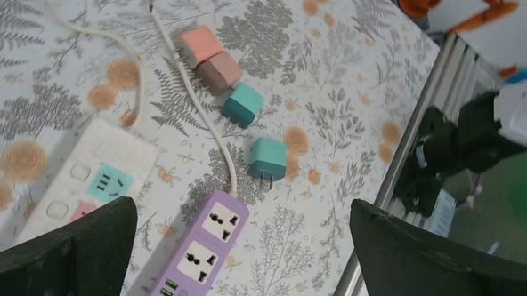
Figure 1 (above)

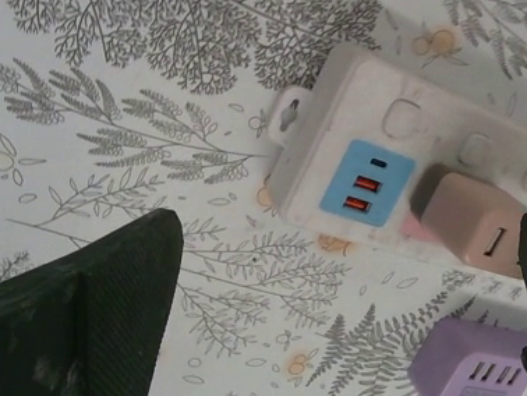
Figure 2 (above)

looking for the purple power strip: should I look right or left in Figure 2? right
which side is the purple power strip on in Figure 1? left
